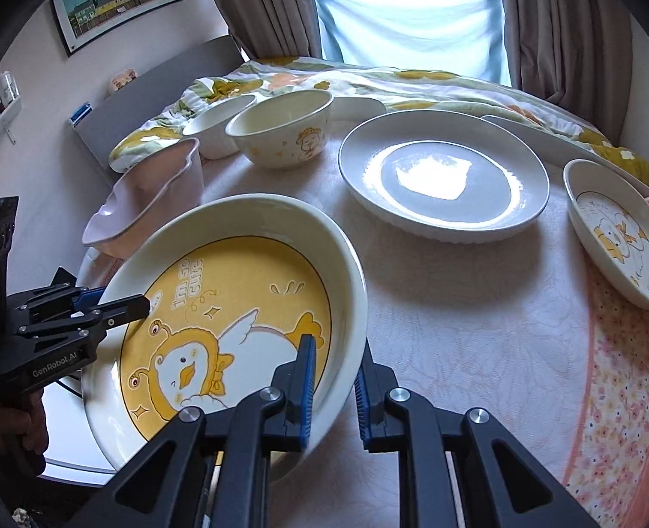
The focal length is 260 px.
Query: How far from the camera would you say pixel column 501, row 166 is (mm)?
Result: 214
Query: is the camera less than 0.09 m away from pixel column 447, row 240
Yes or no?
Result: no
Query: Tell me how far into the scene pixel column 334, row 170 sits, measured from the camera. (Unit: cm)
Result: 25.4
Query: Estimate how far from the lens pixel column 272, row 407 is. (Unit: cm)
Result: 7.1
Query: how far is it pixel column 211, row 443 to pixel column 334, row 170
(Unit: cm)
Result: 24.7
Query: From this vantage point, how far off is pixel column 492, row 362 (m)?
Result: 0.123
